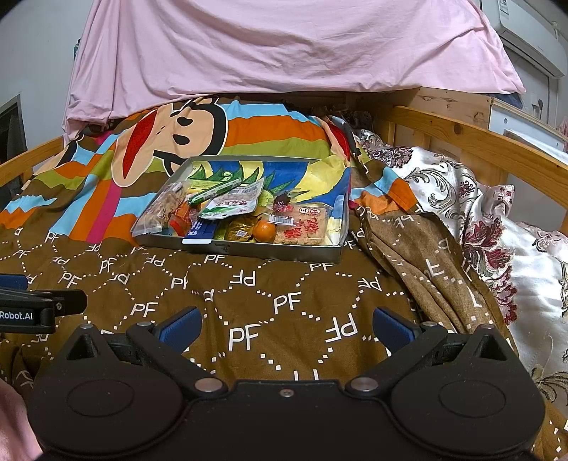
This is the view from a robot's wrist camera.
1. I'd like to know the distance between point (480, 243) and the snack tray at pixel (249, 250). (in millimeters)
301
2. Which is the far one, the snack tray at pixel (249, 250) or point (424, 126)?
point (424, 126)
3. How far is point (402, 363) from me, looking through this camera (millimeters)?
63
